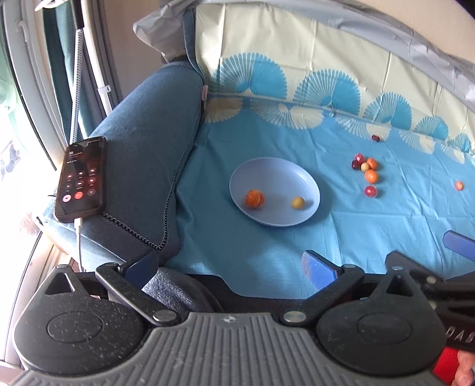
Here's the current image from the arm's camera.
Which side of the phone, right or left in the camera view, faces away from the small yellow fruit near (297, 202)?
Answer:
Left
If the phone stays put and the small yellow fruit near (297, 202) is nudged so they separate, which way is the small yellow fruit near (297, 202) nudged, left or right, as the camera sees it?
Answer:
Right
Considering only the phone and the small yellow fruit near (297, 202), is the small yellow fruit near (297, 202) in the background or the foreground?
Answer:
The background
